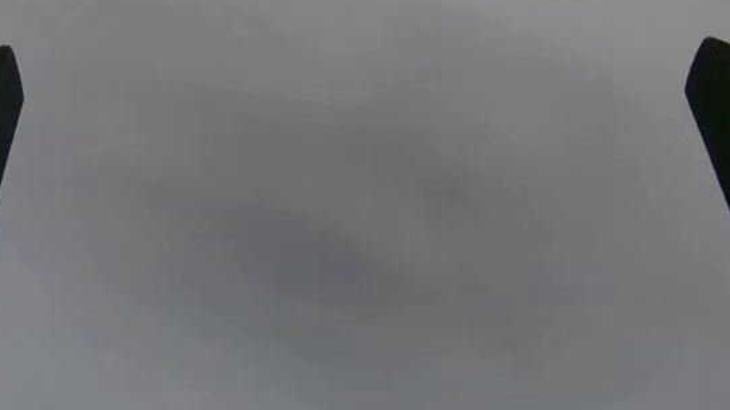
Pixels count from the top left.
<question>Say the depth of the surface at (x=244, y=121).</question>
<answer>230 millimeters</answer>
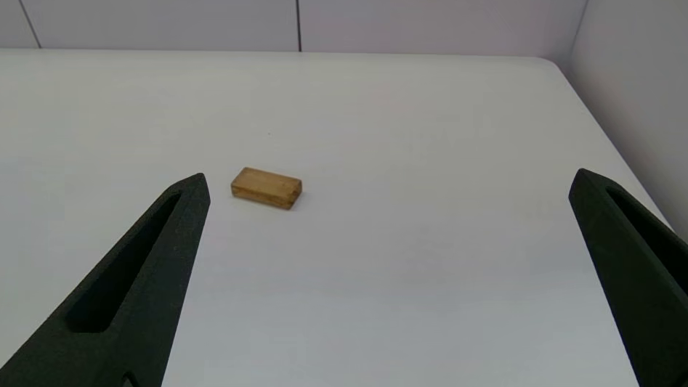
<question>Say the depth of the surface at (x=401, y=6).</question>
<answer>618 millimeters</answer>
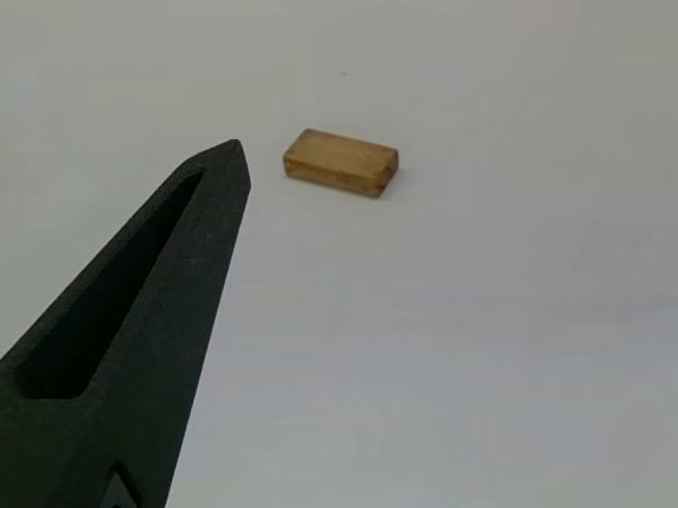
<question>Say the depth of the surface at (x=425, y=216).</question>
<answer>388 millimeters</answer>
